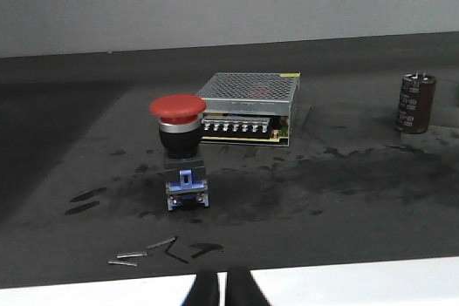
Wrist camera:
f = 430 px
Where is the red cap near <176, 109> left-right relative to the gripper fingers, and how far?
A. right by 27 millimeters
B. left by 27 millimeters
B. left by 27 millimeters
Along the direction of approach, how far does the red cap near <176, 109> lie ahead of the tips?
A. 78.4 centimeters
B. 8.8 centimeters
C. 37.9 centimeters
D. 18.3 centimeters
D. 18.3 centimeters
